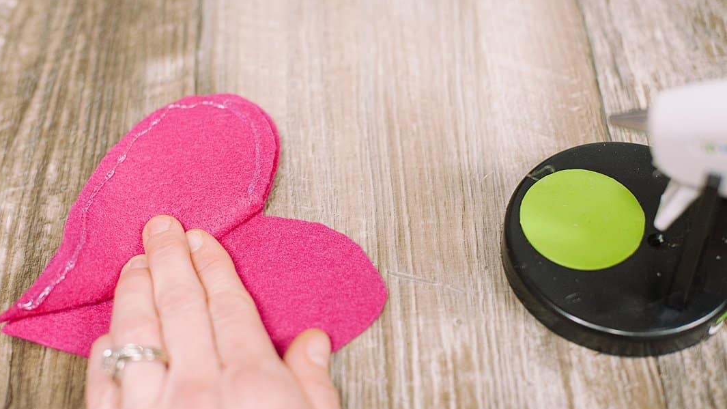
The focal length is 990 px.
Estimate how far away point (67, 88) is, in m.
0.46
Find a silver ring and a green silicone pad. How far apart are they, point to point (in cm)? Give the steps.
Silver ring: pixel (128, 356), depth ≈ 35.3 cm
Green silicone pad: pixel (582, 219), depth ≈ 38.3 cm
Gap in the image plane ≈ 17.7 cm
Depth gap = 38.3 - 35.3 = 3.0 cm
Total distance = √(gap in the image plane² + depth gap²) = √(17.7² + 3.0²) = 18.0 cm
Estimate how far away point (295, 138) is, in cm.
44.0
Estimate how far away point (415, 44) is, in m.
0.47
